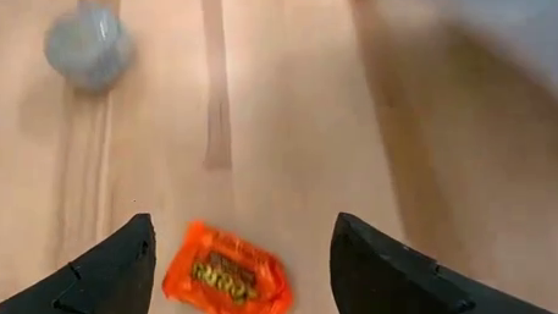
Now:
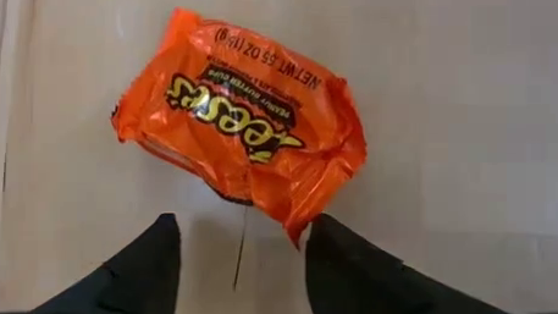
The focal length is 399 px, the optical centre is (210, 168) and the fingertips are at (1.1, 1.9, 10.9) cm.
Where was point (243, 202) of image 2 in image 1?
out of view
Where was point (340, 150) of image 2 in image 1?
[278, 297]
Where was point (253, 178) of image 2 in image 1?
out of view
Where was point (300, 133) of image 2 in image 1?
[258, 288]
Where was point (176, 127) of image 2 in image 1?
[195, 289]
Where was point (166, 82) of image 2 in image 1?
[189, 264]
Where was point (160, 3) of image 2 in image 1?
[182, 213]
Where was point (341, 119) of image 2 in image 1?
[277, 280]
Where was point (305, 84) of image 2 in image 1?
[258, 263]
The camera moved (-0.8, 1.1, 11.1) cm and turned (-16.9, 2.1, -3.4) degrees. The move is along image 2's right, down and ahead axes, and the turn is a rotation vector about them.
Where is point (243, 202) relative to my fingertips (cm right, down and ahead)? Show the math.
Same point in image 1: out of view, so can't triangulate
Depth by eye: about 9.5 cm
Right of the camera = (x - centre x) * depth / focal length = (243 - 210) * 9.5 / 399 = 0.8 cm
Down from the camera = (y - centre y) * depth / focal length = (202 - 168) * 9.5 / 399 = 0.8 cm
Offset = (right, down, depth) - fingertips = (0.8, 0.8, 9.5) - (1.1, 1.9, 10.9) = (-0.3, -1.1, -1.4) cm
Between the fingers? maybe
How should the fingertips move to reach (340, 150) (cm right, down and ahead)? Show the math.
Same point in image 1: (278, 297)
Lens distortion: small
With the camera's turn undone = (278, 297) rotated by (16.9, -2.1, 3.4) degrees = (256, 178)
Parallax in x = 256 - 340 = -84 px
Pixels from centre = 256 - 210 = 46 px
Depth = (focal length * move right - pixels from centre * move ahead) / parallax = (399 * (-0.8) - 46 * 11.1) / (-84) = (-319.2 - 510.6) / (-84) = -829.8 / (-84) = 9.9 cm
Right of the camera = (x - centre x) * depth / focal length = (340 - 210) * 9.9 / 399 = 3.2 cm
Down from the camera = (y - centre y) * depth / focal length = (150 - 168) * 9.9 / 399 = -0.4 cm
Offset = (right, down, depth) - fingertips = (3.2, -0.4, 9.9) - (1.1, 1.9, 10.9) = (2.1, -2.3, -1.0) cm
Between the fingers? no
